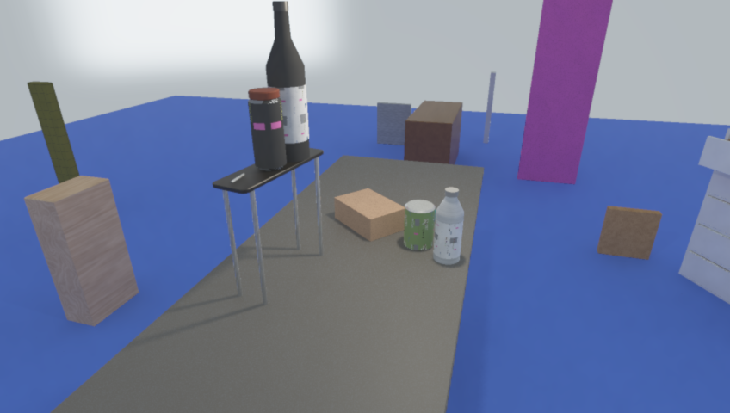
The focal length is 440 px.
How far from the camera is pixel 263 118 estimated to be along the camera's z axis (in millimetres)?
802

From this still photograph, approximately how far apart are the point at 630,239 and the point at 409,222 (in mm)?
1660

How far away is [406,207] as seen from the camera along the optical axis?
3.458 feet

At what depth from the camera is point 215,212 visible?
2748mm

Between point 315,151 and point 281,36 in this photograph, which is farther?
point 315,151

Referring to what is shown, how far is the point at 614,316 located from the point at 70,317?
2.23 m

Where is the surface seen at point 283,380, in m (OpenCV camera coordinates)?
(-0.131, 0.282, 0.703)

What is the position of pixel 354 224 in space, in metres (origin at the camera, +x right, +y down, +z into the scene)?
(-0.029, 0.047, 1.170)

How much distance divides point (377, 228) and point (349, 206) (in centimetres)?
10.5

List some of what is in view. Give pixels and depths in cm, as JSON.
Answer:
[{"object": "can", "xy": [418, 224], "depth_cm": 104.4}, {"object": "box", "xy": [369, 213], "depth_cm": 112.5}, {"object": "bottle", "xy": [448, 229], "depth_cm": 98.2}]

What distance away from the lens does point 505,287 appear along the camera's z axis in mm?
1982

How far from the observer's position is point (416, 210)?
3.396 feet

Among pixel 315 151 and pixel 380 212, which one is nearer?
pixel 315 151

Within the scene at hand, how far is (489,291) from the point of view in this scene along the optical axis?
6.425ft

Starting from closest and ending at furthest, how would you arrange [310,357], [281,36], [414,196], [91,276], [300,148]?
[310,357] < [281,36] < [300,148] < [414,196] < [91,276]

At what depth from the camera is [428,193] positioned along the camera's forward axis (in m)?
1.42

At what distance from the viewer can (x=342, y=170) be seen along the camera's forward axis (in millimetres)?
1620

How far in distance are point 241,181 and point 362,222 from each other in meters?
0.41
